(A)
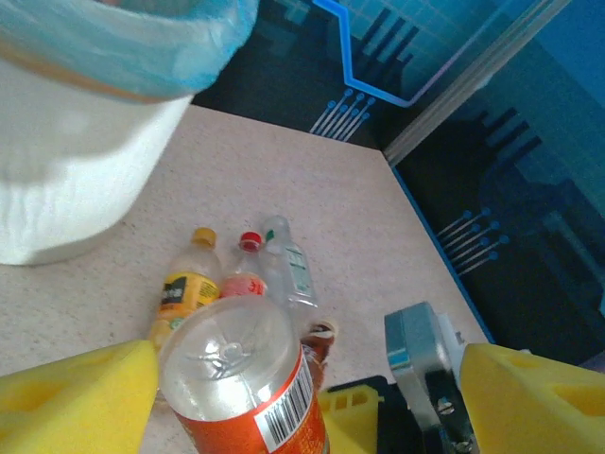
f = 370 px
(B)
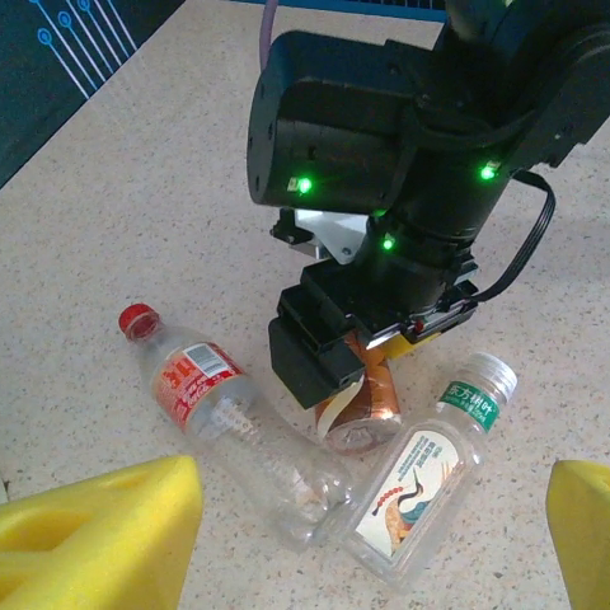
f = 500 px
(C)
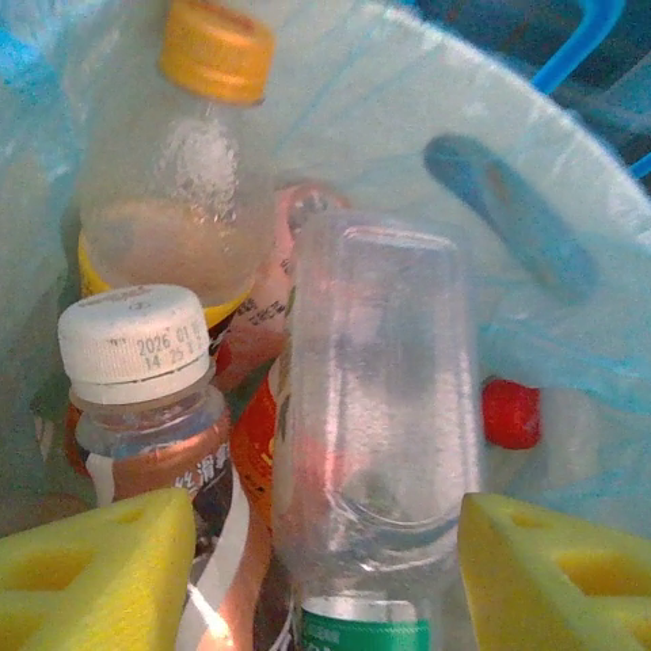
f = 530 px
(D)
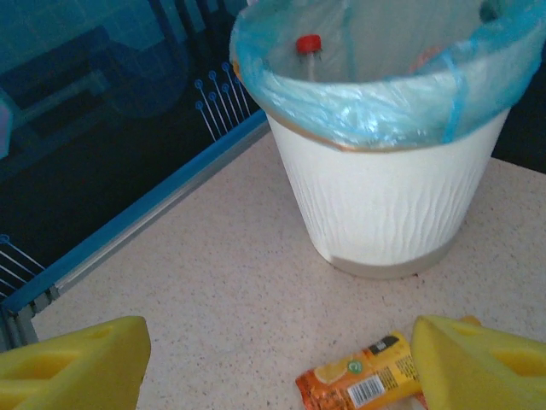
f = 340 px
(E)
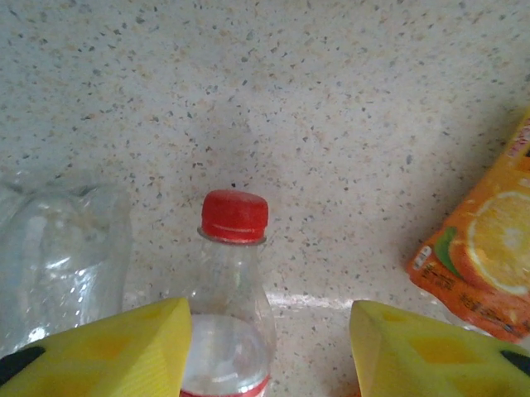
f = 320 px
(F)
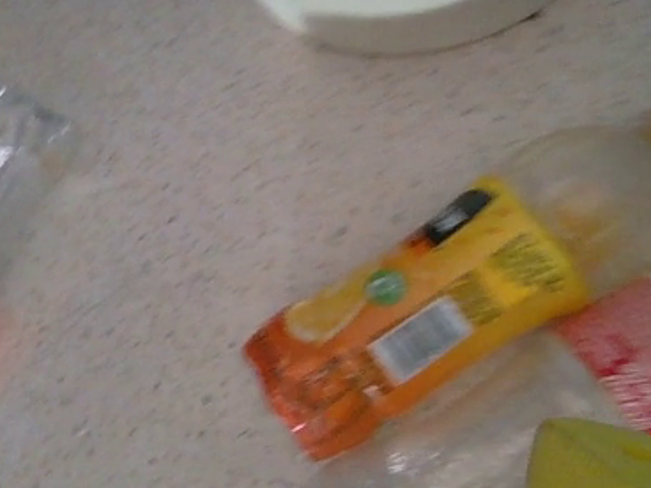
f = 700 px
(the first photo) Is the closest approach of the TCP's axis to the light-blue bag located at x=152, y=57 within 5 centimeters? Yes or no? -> no
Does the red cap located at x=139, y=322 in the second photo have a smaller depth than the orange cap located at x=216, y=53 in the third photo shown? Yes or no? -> no
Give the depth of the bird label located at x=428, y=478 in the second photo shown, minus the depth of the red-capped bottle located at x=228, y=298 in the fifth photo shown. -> 11 centimeters
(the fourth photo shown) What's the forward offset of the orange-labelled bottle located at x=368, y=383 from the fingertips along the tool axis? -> 15 centimeters
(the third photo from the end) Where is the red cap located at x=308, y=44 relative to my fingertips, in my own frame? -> right 4 centimeters; up 7 centimeters; forward 38 centimeters
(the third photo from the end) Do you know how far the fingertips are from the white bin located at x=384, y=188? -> 24 centimeters
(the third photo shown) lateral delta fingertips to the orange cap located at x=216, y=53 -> left 3 centimeters
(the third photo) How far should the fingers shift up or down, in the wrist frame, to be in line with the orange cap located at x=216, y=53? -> up 7 centimeters
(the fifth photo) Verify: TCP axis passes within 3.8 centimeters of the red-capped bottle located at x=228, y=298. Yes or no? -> no
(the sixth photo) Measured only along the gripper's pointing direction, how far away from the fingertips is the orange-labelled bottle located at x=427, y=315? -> 14 centimeters
